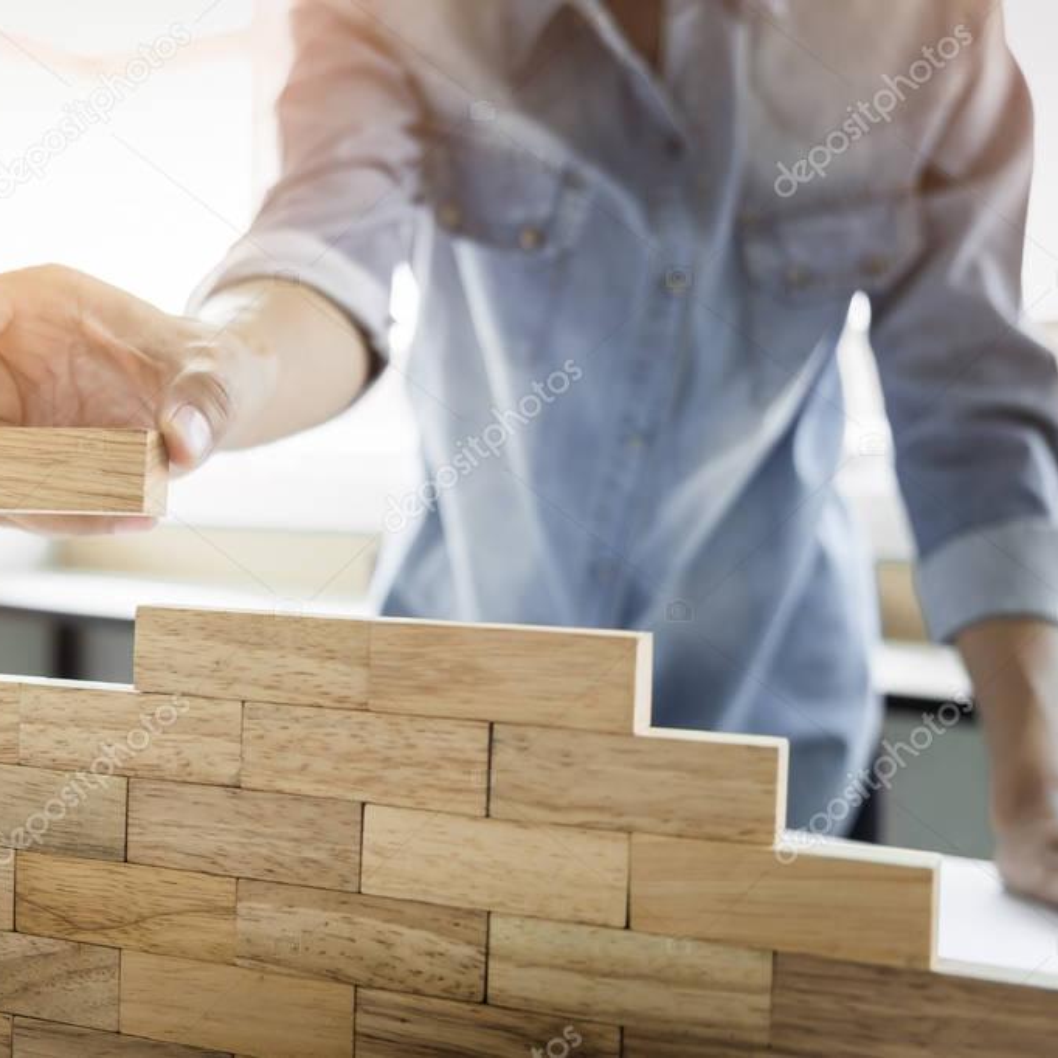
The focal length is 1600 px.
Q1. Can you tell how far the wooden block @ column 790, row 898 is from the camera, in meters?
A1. That's 0.39 m.

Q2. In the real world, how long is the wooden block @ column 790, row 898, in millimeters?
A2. Somewhere around 73 mm.

